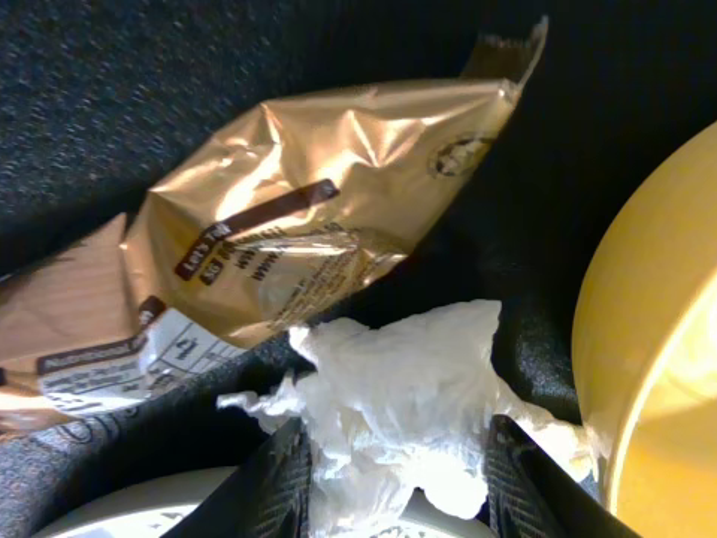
(1) I need to know: is pixel (356, 159) nearer the camera than pixel (91, 221) is?
Solution: Yes.
